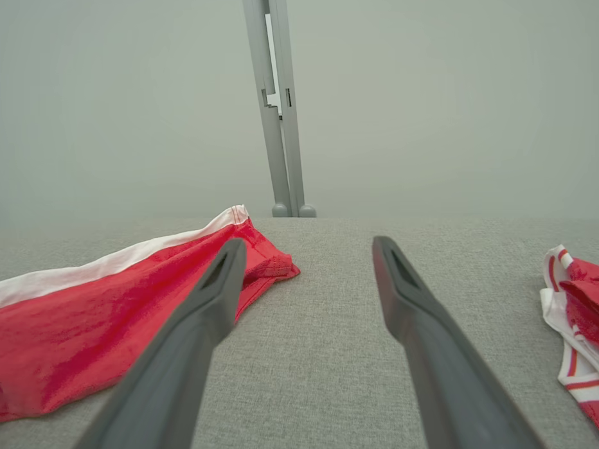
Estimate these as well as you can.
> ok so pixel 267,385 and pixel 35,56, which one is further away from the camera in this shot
pixel 35,56
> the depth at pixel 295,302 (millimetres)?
283 mm
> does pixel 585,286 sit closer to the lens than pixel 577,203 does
yes
